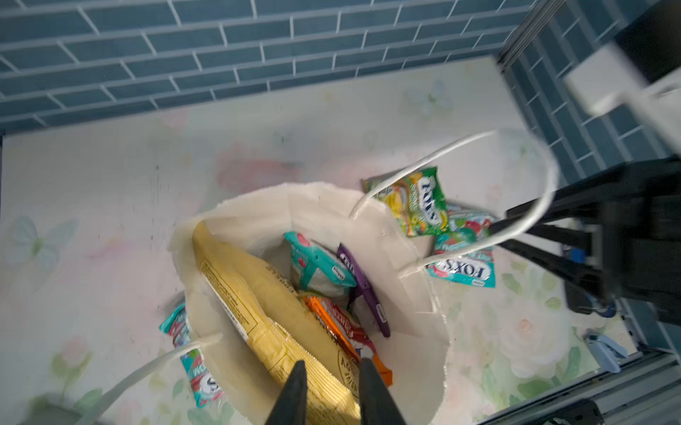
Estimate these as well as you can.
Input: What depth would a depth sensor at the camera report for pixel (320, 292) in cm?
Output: 36.3cm.
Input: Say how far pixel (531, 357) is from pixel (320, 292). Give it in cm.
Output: 43.3cm.
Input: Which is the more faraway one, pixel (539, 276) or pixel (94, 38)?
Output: Pixel (539, 276).
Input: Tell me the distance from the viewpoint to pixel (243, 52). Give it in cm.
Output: 47.6cm.
